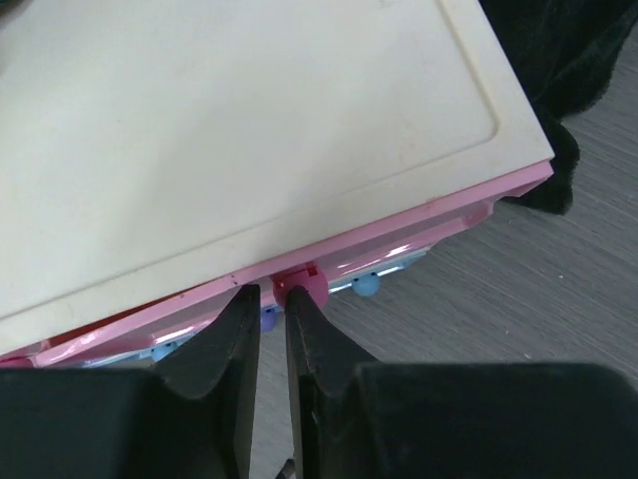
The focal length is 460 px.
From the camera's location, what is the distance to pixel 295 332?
10.8cm

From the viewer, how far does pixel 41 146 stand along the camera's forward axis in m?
0.136

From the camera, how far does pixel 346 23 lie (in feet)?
0.490

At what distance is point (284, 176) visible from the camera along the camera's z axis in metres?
0.140

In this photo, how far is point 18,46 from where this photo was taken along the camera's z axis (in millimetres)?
140

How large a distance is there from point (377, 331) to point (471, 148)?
22.9 centimetres

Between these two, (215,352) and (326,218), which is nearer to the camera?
(215,352)

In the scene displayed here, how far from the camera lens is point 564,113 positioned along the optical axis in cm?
35.7

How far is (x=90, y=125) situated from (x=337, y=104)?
7.8 centimetres

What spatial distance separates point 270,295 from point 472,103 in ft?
0.293

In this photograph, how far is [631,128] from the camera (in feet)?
1.206

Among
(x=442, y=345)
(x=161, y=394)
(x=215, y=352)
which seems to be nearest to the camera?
(x=161, y=394)

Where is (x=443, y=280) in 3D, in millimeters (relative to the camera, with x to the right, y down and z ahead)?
(93, 31, 355)

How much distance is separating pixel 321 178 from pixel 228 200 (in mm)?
29

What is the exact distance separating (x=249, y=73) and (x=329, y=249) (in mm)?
62

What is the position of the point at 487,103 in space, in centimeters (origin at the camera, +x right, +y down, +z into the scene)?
(5.2, -4.2, 14.5)

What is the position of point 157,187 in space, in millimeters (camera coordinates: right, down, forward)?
(-50, -16, 136)

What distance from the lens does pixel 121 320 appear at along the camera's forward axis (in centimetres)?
13.4

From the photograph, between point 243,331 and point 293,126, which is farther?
point 293,126

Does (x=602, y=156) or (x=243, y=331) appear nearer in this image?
(x=243, y=331)

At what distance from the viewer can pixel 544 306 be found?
13.76 inches

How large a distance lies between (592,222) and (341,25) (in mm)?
292

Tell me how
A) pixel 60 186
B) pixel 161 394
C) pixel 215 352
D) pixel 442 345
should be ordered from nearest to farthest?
pixel 161 394, pixel 215 352, pixel 60 186, pixel 442 345
